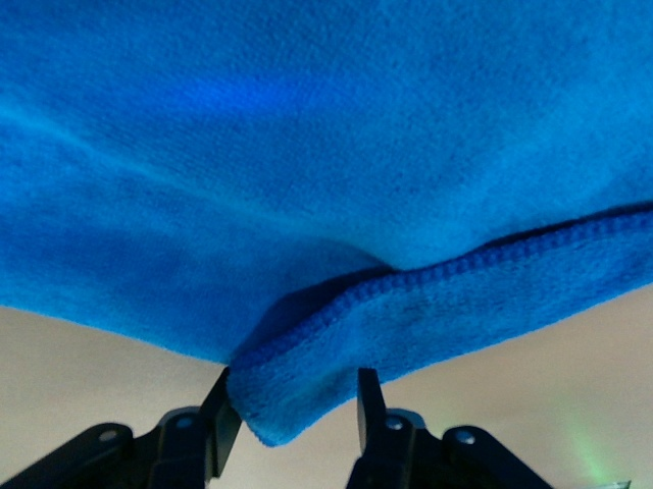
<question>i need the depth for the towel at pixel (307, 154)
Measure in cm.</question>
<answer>8.8</answer>
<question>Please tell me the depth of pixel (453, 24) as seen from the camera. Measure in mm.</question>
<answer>74</answer>
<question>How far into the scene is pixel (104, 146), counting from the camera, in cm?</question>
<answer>8.2</answer>
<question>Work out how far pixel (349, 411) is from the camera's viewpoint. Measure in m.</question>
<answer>0.206</answer>
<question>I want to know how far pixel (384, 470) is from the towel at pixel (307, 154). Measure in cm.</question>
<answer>7.3</answer>
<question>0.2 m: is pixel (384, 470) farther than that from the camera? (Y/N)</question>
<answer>N</answer>
